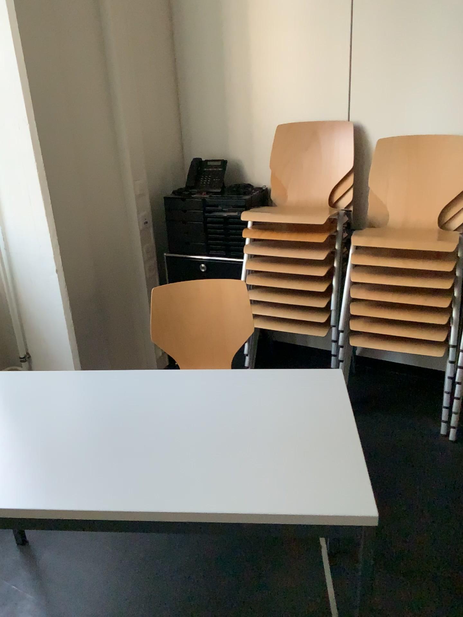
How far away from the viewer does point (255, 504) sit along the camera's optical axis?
1.07m

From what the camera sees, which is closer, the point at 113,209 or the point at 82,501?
the point at 82,501

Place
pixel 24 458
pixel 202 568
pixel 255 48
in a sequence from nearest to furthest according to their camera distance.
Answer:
pixel 24 458, pixel 202 568, pixel 255 48

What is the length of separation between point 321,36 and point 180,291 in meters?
1.46

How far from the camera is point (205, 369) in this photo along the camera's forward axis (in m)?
2.19

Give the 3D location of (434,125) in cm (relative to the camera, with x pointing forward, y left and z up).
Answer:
(240, -95, 83)

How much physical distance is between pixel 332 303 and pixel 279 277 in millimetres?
293

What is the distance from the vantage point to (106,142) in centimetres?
256

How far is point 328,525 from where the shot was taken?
1044mm

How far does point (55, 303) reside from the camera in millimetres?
2457

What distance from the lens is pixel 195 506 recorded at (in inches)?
42.4

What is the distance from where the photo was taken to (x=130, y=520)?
1.09 m

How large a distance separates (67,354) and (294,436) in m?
1.60

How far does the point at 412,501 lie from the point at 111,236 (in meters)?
1.90

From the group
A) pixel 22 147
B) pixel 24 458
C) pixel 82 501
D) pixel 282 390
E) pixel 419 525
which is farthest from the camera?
pixel 22 147

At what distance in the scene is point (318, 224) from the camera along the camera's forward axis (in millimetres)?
2350

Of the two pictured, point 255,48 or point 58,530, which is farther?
point 255,48

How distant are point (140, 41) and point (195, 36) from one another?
37 centimetres

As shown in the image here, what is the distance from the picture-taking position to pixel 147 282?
117 inches

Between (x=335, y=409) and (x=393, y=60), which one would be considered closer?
(x=335, y=409)

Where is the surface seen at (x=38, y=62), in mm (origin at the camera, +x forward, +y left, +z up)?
(2127, 796, 993)

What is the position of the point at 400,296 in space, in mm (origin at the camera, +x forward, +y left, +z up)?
(2230, -739, 23)

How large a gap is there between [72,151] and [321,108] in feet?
4.12
